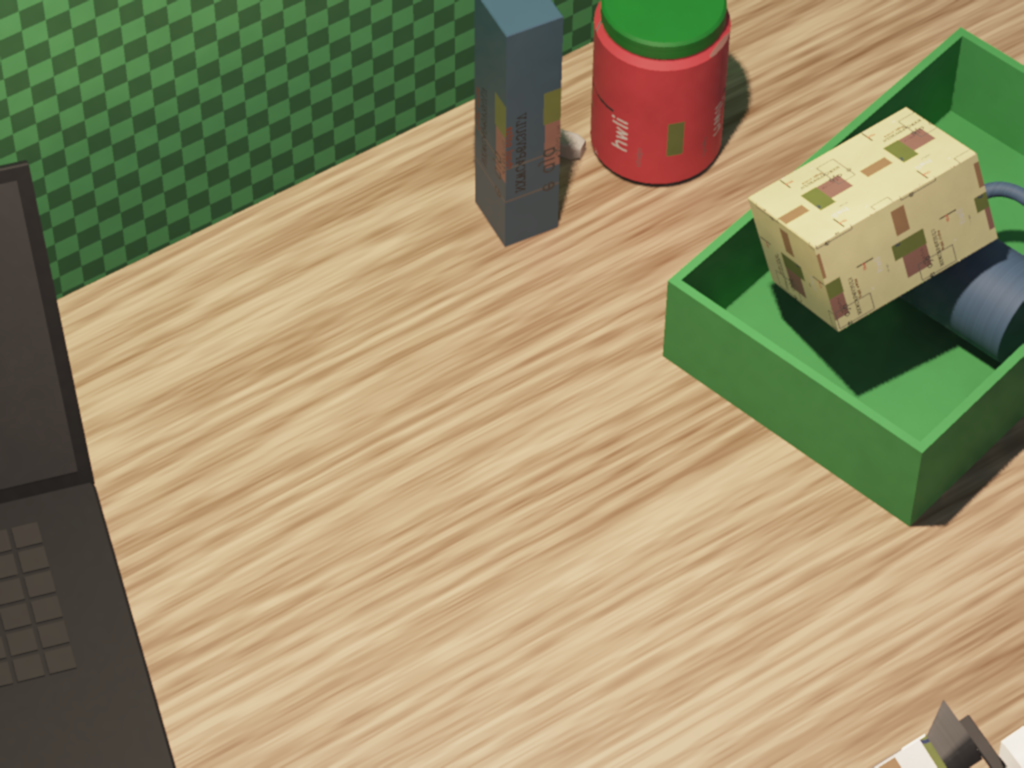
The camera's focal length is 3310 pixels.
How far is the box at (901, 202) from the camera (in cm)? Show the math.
Actual size ≈ 15.0 cm
Opposite edges: (772, 276), (977, 159)
Size in the image = sqrt((977 - 772)^2 + (276 - 159)^2) = 236 px
Depth = focal length * actual size / size in the image = 3310 * 15.0 / 236 = 210.4 cm
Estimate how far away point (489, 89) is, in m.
2.09
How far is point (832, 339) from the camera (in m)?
2.12
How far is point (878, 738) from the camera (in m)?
1.94
